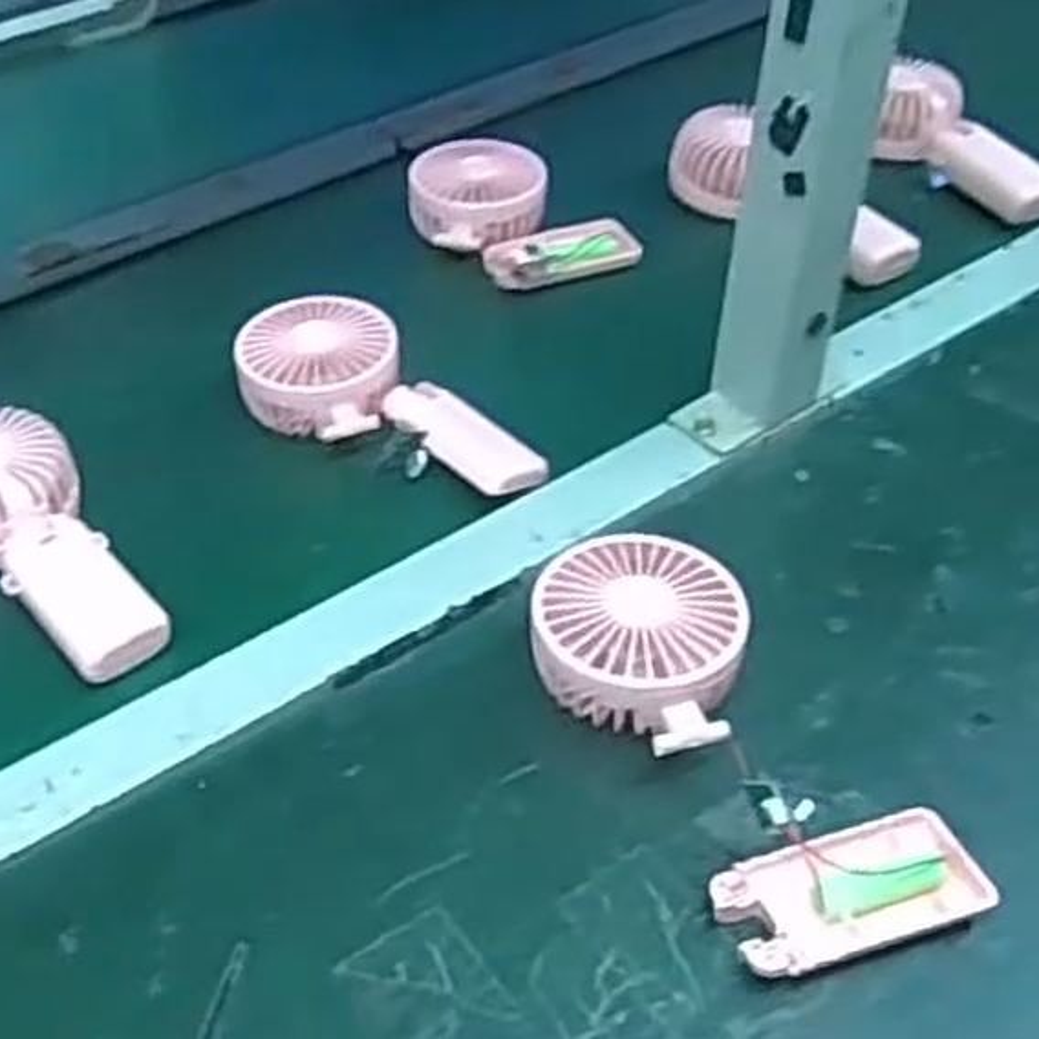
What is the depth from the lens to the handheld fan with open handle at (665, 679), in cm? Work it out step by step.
Edge pixels: (564, 548), (886, 947)
Physical size parallel to the image plane ~ 20.2 cm
Apparent size = sqrt((886 - 564)**2 + (947 - 548)**2) = 513 px
Focal length ~ 1280 px
Depth = focal length * physical size / apparent size = 1280 * 20.2 / 513 = 50.4 cm
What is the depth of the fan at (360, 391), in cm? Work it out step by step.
Edge pixels: (232, 363), (545, 459)
Physical size parallel to the image plane ~ 17.3 cm
Apparent size = sqrt((545 - 232)**2 + (459 - 363)**2) = 327 px
Depth = focal length * physical size / apparent size = 1280 * 17.3 / 327 = 67.7 cm
